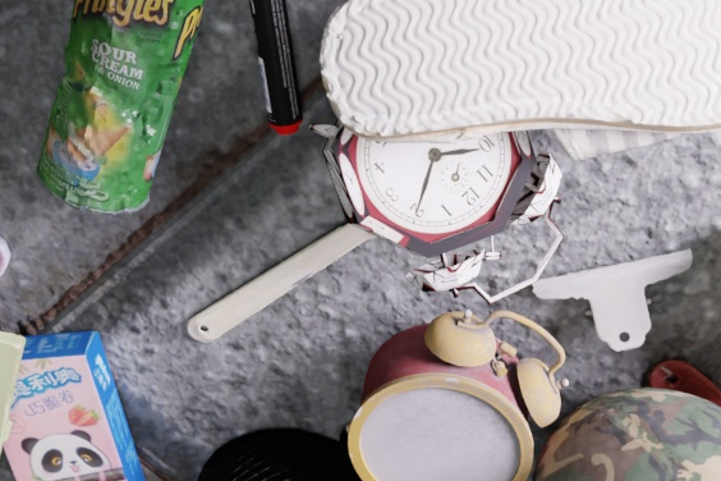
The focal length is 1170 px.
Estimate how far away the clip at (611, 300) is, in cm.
75.7
